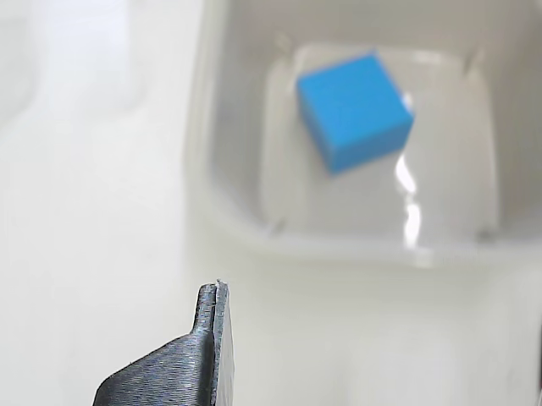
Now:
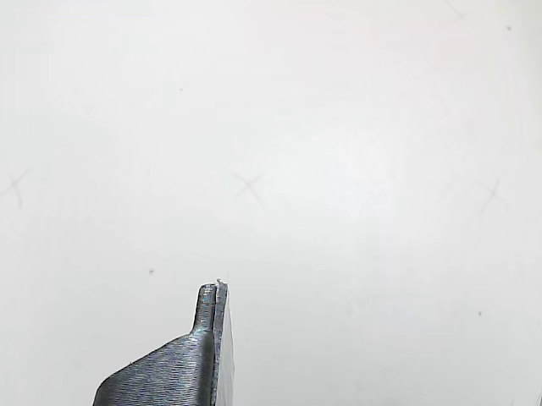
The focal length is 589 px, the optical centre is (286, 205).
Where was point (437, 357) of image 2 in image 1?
out of view
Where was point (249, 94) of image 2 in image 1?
out of view
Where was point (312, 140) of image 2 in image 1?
out of view
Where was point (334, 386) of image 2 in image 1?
out of view
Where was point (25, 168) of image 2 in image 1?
out of view
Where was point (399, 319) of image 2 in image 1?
out of view
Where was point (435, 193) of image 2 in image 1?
out of view
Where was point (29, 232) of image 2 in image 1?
out of view
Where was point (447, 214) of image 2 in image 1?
out of view
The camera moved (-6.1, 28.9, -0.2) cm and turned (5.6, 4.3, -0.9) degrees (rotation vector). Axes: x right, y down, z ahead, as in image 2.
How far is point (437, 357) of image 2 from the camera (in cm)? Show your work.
Same point in image 1: out of view, so can't triangulate
Estimated depth ≈ 21.6 cm
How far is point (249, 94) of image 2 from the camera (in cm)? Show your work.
Same point in image 1: out of view, so can't triangulate
Estimated depth ≈ 25.7 cm
